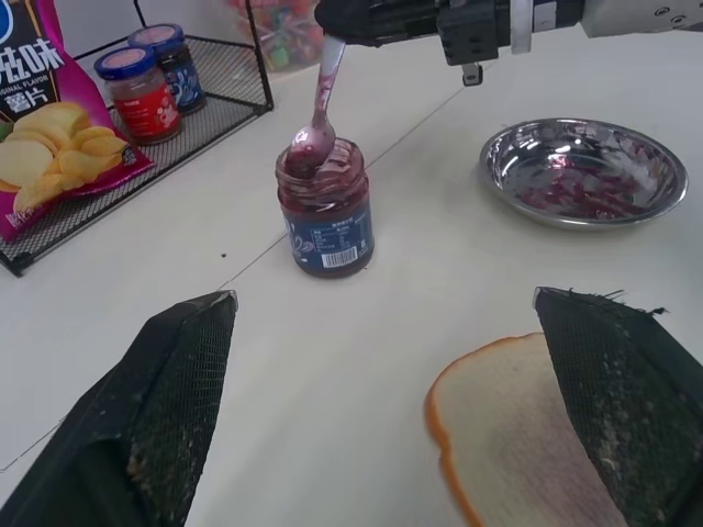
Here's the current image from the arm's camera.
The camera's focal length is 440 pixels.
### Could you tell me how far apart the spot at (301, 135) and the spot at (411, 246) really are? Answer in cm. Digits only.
11.6

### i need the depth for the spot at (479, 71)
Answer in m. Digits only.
0.280

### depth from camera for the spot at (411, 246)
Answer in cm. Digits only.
32.1

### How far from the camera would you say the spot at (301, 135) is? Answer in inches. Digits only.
10.2

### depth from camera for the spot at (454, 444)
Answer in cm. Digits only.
20.6

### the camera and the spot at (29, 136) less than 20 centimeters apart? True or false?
False.

